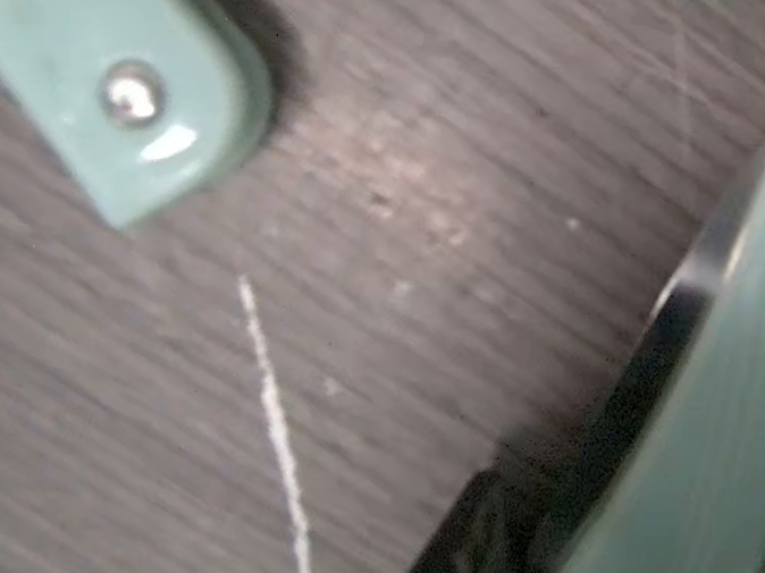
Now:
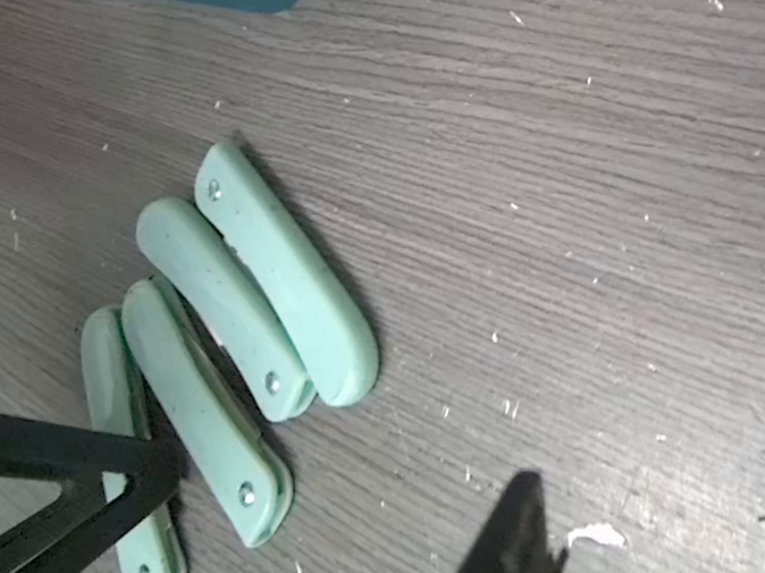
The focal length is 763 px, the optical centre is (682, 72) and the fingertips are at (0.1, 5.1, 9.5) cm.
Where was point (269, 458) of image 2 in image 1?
[222, 31]
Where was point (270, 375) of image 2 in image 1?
out of view
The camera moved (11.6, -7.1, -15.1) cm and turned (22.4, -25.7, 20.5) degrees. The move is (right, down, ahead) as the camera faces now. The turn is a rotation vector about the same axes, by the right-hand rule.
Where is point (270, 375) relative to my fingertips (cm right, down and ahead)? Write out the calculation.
In image 1: out of view, so can't triangulate
Depth ≈ 23.8 cm
Right of the camera ≈ -12.8 cm
Down from the camera ≈ 8.8 cm
From the fingertips = (right, down, depth) - fingertips = (-12.8, 8.8, 23.8) - (0.1, 5.1, 9.5) = (-12.9, 3.7, 14.3) cm
Between the fingers? no
